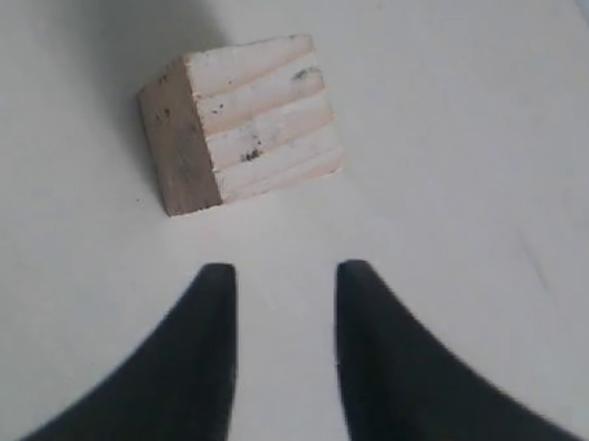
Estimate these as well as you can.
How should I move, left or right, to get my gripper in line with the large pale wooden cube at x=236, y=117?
The large pale wooden cube at x=236, y=117? left.
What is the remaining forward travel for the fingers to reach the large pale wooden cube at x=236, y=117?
I'd say 9.2 centimetres.
